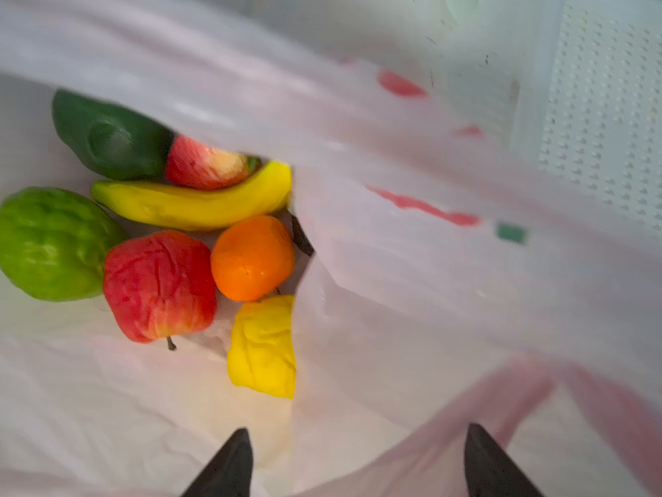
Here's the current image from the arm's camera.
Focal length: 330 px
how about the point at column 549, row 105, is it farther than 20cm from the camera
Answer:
Yes
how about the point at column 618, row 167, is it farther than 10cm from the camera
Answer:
Yes
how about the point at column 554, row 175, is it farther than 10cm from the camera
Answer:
Yes
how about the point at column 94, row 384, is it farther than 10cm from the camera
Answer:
Yes
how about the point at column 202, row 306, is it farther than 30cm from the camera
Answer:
No
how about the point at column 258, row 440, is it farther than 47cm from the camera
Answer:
No
